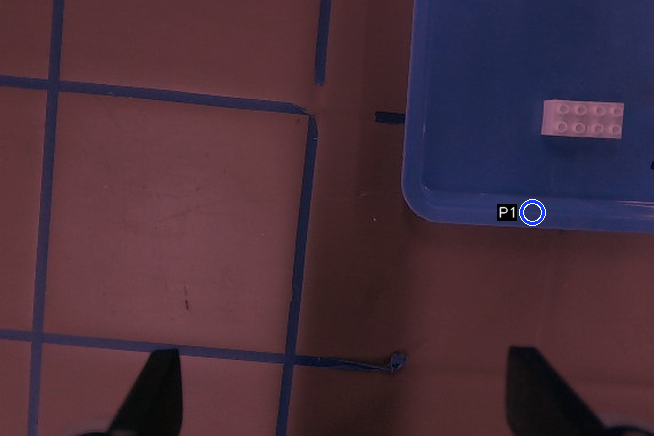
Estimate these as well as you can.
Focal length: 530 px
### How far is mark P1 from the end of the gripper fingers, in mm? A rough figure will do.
373 mm

